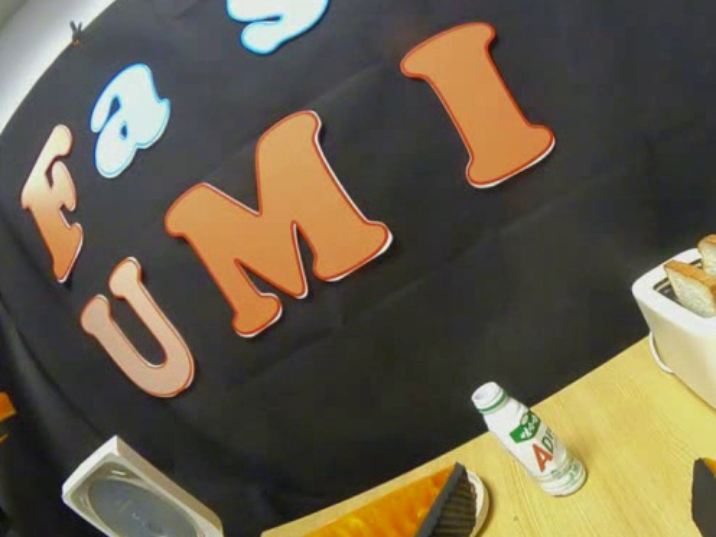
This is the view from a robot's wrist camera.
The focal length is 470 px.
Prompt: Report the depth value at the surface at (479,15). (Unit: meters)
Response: ~0.726 m.

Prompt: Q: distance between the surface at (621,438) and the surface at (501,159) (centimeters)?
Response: ~55.4 cm.

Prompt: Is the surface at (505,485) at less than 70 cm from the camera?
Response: Yes.

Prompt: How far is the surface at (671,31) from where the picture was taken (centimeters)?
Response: ~62.8 cm.

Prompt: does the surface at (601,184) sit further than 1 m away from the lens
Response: No.

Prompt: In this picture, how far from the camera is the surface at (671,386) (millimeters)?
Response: ~478 mm.

